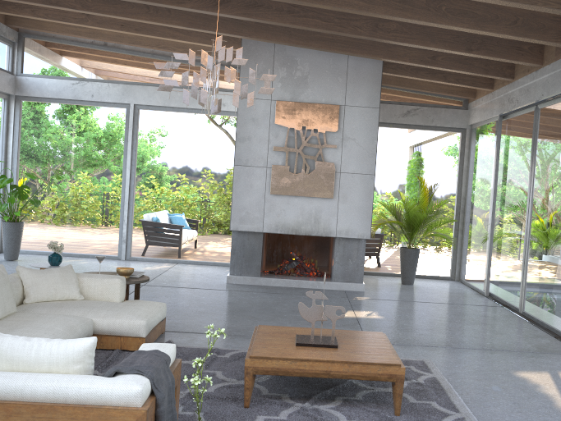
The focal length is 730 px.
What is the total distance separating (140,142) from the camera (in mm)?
12740

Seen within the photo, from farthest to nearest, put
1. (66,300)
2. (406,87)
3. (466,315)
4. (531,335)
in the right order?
1. (406,87)
2. (466,315)
3. (531,335)
4. (66,300)

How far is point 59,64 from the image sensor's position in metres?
12.7

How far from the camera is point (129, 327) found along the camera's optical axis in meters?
6.10

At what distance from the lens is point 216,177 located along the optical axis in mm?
12729

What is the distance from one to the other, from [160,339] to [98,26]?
6021mm

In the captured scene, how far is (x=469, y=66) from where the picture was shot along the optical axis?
9.83 m

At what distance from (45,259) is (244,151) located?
4014mm

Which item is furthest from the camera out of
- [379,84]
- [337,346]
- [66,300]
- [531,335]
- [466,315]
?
[379,84]

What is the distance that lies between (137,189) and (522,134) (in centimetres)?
653

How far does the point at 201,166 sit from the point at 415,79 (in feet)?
13.1

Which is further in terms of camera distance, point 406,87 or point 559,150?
point 406,87

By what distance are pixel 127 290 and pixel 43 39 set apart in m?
7.06

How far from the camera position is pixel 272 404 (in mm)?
4838

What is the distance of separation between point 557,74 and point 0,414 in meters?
7.00

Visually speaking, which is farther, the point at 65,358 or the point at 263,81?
the point at 263,81

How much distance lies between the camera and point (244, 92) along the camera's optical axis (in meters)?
5.03

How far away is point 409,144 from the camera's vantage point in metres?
12.6

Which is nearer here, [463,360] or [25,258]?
[463,360]

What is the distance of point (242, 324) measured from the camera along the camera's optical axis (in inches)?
299

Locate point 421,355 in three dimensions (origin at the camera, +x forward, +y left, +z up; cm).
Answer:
(658, -129, -133)

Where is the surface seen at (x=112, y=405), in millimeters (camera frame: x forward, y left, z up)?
(3367, 758, -888)

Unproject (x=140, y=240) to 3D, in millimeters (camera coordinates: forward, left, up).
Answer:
(12795, 2413, -526)
